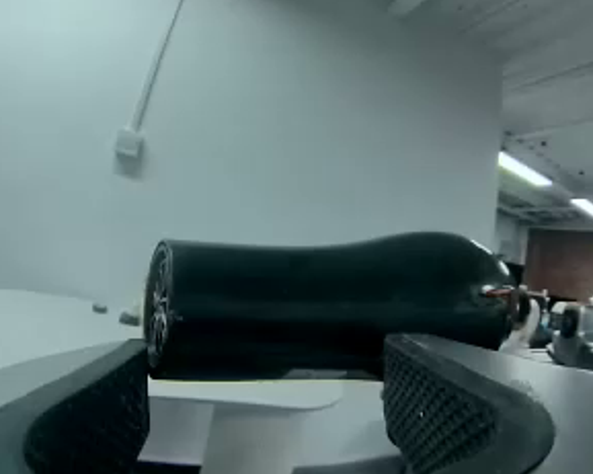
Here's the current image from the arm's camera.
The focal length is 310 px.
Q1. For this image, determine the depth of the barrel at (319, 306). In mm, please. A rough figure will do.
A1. 92

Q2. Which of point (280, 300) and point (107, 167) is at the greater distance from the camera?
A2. point (107, 167)

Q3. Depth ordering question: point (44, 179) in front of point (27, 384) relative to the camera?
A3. No

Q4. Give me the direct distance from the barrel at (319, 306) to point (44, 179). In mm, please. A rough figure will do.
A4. 1276

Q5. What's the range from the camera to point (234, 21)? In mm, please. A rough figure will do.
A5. 1145

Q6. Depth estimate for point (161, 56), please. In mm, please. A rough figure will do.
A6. 1043

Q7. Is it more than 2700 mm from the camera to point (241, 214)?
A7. No

